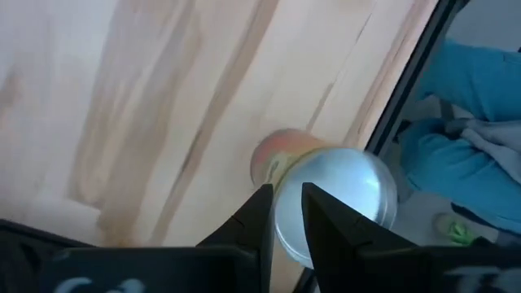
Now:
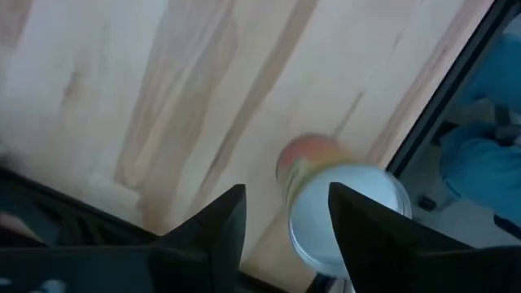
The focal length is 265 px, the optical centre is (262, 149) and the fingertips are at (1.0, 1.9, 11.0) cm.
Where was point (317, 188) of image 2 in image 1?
[299, 177]
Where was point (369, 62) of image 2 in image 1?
[335, 53]
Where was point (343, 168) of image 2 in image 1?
[323, 154]
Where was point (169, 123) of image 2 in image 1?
[131, 126]
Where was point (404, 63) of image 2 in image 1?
[369, 53]
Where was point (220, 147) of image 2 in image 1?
[190, 149]
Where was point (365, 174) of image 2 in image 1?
[344, 158]
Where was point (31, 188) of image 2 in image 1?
out of view
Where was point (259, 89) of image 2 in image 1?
[227, 85]
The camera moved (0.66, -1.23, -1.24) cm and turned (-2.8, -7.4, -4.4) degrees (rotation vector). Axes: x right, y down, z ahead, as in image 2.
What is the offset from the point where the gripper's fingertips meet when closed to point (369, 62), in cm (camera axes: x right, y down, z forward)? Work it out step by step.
In image 1: (335, 53)
Lens distortion: small
Without the rotation = (335, 53) rotated by (2.8, 7.4, 4.4) degrees = (384, 41)
Shift in y = 41 - 62 = -21 px
Pixels from centre = 41 - 149 = -108 px
Depth = (focal length · move down - pixels from centre · move ahead) / shift = (265 · (-1.23) - (-108) · (-1.24)) / (-21) = (-325.95 - 133.92) / (-21) = -459.87 / (-21) = 21.9 cm
Right of the camera = (x - centre x) · depth / focal length = (369 - 262) · 21.9 / 265 = 8.8 cm
Down from the camera = (y - centre y) · depth / focal length = (62 - 149) · 21.9 / 265 = -7.2 cm
Offset = (right, down, depth) - fingertips = (8.8, -7.2, 21.9) - (1.0, 1.9, 11.0) = (7.8, -9.1, 10.9) cm
Would closing now pinch that exact spot? no
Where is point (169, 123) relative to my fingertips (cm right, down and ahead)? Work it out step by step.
In image 1: (131, 126)
Lens distortion: small
Without the rotation = (131, 126) rotated by (2.8, 7.4, 4.4) degrees = (173, 106)
Shift in y = 106 - 123 = -17 px
Pixels from centre = 106 - 149 = -43 px
Depth = (focal length · move down - pixels from centre · move ahead) / shift = (265 · (-1.23) - (-43) · (-1.24)) / (-17) = (-325.95 - 53.32) / (-17) = -379.27 / (-17) = 22.3 cm
Right of the camera = (x - centre x) · depth / focal length = (169 - 262) · 22.3 / 265 = -7.8 cm
Down from the camera = (y - centre y) · depth / focal length = (123 - 149) · 22.3 / 265 = -2.2 cm
Offset = (right, down, depth) - fingertips = (-7.8, -2.2, 22.3) - (1.0, 1.9, 11.0) = (-8.8, -4.1, 11.3) cm
Would closing now pinch that exact spot? no
